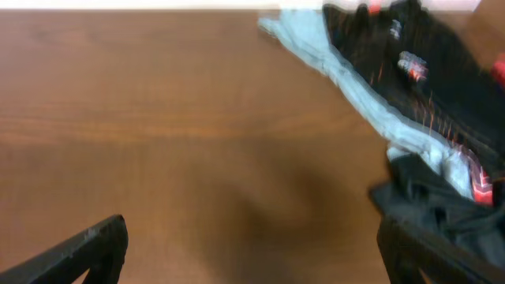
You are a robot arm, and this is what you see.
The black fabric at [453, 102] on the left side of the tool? no
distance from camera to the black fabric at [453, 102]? 340 mm
